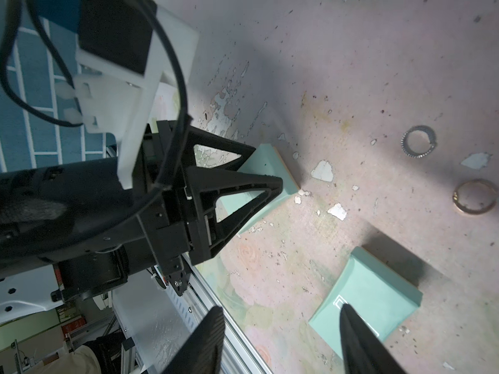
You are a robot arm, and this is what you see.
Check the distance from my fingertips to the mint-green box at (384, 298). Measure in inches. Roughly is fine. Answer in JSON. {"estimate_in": 4}
